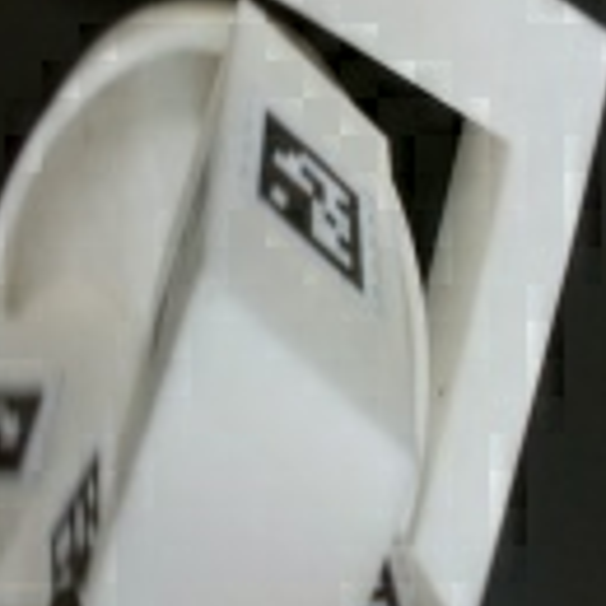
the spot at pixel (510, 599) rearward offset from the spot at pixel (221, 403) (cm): 12.5
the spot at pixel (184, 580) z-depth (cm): 10.4
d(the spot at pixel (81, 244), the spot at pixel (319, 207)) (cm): 7.7
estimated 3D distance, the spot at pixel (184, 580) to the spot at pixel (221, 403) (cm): 1.6
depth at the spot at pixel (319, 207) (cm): 12.6
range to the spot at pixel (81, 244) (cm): 17.9
